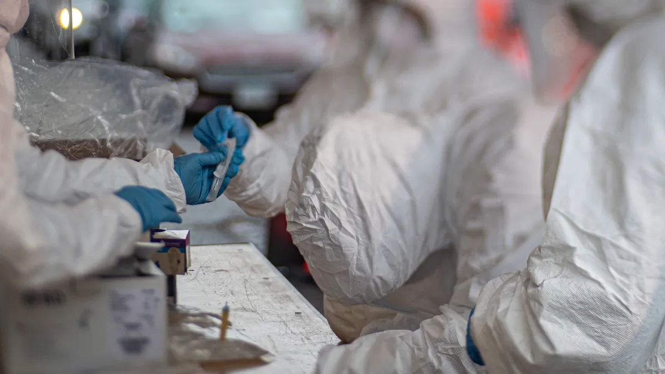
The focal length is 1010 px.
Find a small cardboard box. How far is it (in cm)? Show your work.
Position in the image: (172, 251)
Opposite edges: (166, 229), (178, 274)
Size in the image = √((178 − 166)² + (274 − 229)²) = 47 px
Actual size ≈ 7.7 cm
Depth = focal length × actual size ÷ size in the image = 1010 × 7.7 ÷ 47 = 165.5 cm
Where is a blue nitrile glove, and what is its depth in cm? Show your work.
Position in the image: (203, 172)
Opposite edges: (182, 184), (241, 152)
Size in the image = √((241 − 182)² + (184 − 152)²) = 67 px
Actual size ≈ 12.3 cm
Depth = focal length × actual size ÷ size in the image = 1010 × 12.3 ÷ 67 = 185.4 cm
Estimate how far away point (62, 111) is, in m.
1.917
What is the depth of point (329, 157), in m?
2.019
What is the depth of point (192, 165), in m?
1.819
